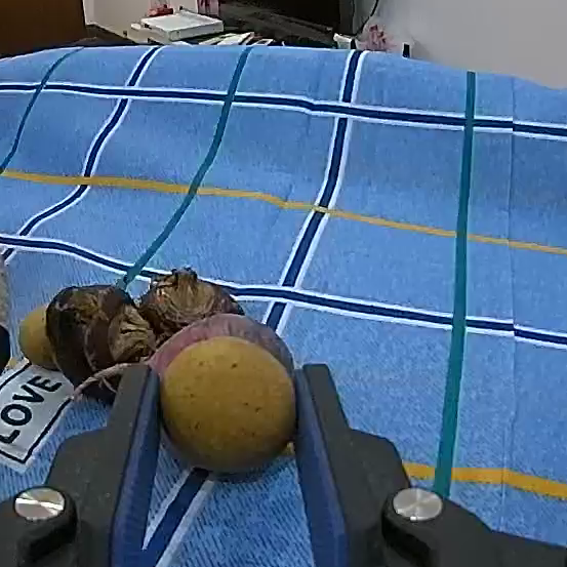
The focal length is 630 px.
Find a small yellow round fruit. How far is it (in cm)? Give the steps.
Position in the image: (227, 397)
Edge pixels: (221, 336), (233, 472)
Span in the image = sqrt((233 - 221)^2 + (472 - 336)^2) = 137 px
Real span ≈ 2.6 cm
Distance = focal length * real span / span in the image = 630 * 2.6 / 137 = 12.0 cm
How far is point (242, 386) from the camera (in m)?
0.111
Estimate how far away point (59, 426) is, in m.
0.220
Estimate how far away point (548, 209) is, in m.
0.317
